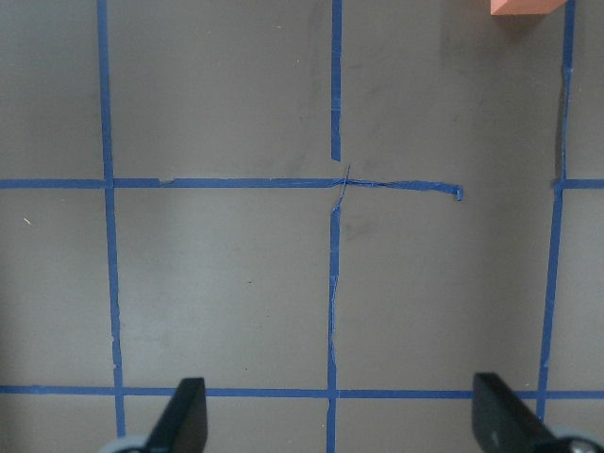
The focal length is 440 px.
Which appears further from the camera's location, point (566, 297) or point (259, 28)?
point (566, 297)

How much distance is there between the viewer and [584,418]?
492 millimetres

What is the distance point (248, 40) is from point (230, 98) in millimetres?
61

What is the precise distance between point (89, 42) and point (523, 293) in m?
0.530

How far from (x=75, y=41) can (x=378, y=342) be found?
0.452m

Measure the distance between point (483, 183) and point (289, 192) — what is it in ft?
0.672

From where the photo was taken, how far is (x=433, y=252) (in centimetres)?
47.1

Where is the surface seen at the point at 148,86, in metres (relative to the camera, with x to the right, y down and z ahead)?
(-0.160, -0.147, 0.454)

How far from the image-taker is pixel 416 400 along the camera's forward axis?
1.618 feet

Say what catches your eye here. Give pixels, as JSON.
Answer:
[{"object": "orange block", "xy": [520, 7]}]

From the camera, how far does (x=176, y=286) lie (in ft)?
1.577

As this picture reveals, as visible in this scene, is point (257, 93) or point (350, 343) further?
point (350, 343)

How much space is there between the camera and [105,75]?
1.487ft

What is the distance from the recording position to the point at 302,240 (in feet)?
1.548

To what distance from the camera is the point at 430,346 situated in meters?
0.485

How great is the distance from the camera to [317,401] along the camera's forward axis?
0.495 m

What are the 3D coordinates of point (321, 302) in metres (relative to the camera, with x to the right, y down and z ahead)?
(0.020, 0.081, 0.480)
